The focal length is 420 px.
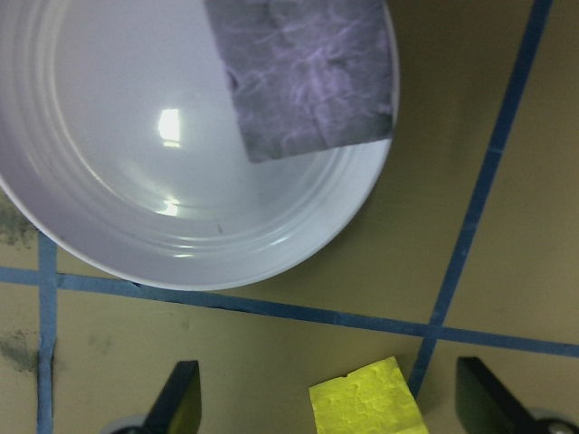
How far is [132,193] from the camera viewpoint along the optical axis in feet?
0.744

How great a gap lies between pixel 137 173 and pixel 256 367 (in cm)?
14.4

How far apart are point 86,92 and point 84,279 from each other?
0.108 m

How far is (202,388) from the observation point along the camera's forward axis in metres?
0.276

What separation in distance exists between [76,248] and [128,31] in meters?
0.111

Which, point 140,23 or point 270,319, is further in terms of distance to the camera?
point 270,319

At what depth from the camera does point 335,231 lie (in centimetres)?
21.6

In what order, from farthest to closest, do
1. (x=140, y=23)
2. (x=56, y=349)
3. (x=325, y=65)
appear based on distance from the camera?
(x=56, y=349) > (x=140, y=23) > (x=325, y=65)

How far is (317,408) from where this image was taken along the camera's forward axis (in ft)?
0.857

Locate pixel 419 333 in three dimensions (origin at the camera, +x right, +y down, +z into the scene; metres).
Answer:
(0.081, 0.078, 0.273)

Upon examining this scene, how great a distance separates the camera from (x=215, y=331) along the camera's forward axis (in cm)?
26.3

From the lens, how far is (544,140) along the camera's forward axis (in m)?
0.238

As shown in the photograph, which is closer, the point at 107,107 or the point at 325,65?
the point at 325,65

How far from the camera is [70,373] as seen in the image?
0.265 m

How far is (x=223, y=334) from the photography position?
10.39 inches

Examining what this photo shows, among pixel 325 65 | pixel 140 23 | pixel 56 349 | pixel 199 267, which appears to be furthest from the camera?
pixel 56 349

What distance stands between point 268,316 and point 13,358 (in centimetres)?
16.1

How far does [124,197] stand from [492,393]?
0.193 m

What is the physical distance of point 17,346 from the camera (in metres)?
0.257

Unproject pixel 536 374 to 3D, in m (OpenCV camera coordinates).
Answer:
(0.169, 0.112, 0.291)

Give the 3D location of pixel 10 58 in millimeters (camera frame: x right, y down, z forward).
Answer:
(-133, -73, 194)

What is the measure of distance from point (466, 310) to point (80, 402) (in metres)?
0.259

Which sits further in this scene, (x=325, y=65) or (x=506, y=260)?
(x=506, y=260)
